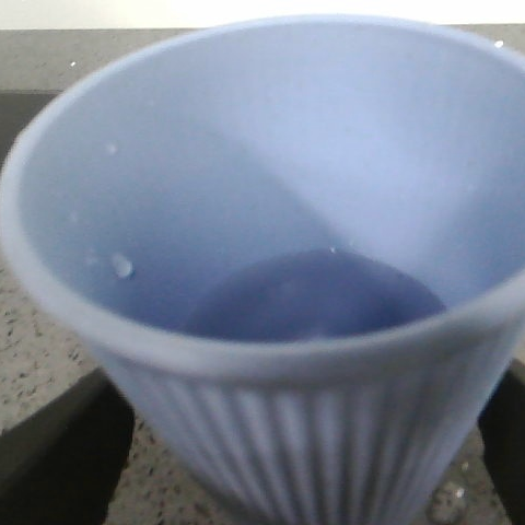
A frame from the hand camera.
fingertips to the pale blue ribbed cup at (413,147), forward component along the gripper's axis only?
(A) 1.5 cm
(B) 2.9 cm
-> A
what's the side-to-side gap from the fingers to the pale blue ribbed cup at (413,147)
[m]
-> right by 0.020 m
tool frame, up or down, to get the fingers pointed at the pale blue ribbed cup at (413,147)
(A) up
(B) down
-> A
